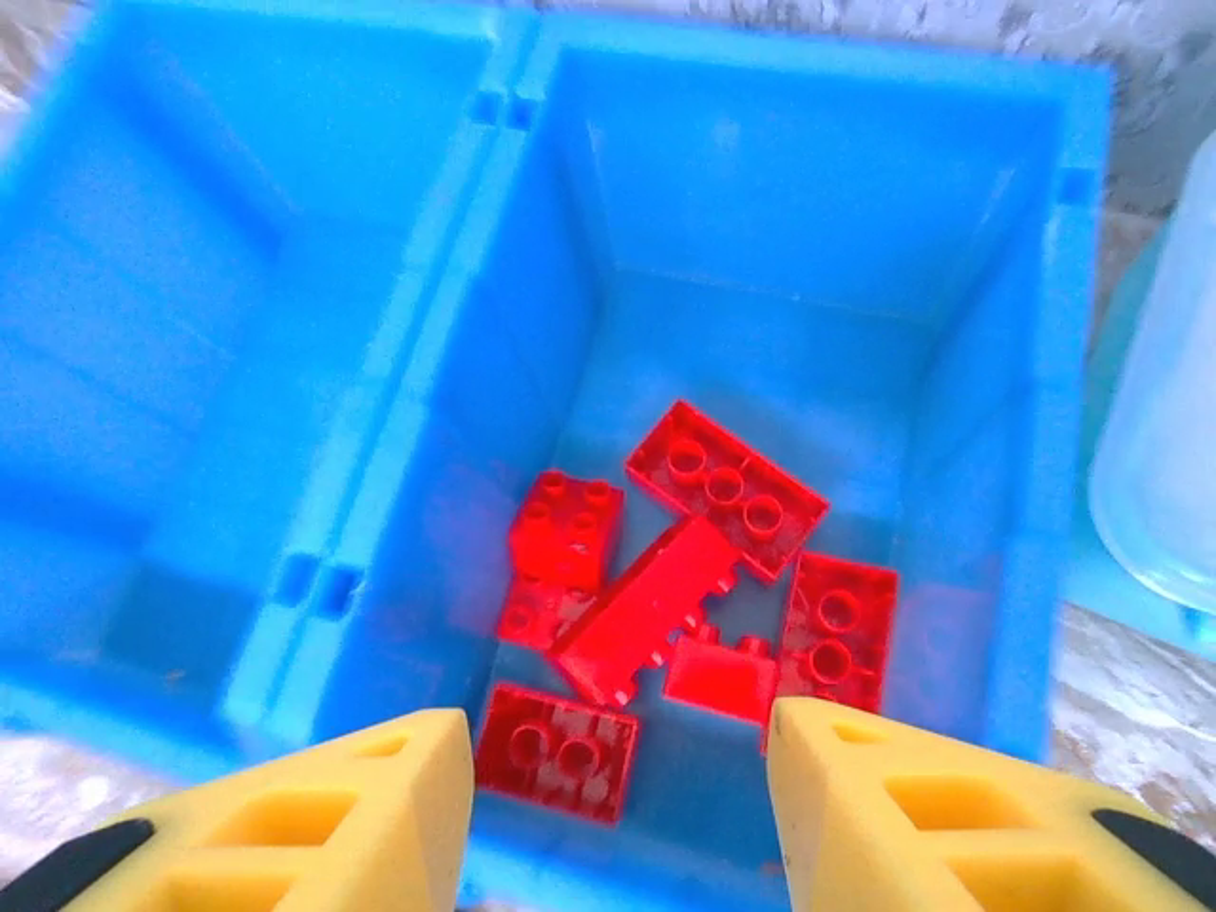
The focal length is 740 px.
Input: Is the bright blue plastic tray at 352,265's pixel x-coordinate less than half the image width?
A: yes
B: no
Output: A
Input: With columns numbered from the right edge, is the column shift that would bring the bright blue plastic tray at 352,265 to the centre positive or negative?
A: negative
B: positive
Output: A
